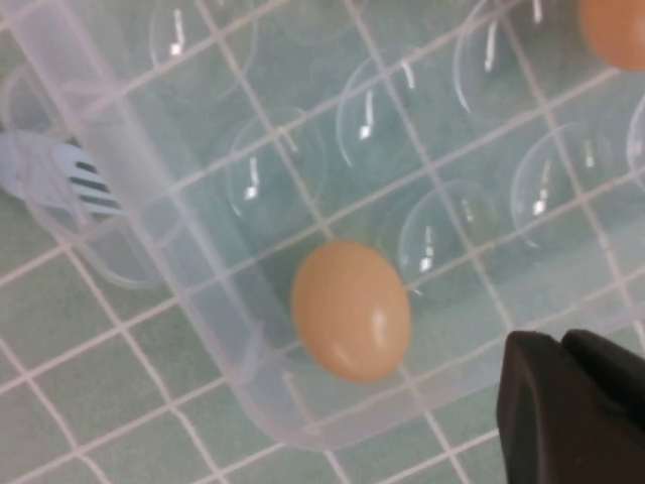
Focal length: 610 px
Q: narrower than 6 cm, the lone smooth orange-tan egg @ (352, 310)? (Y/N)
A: Y
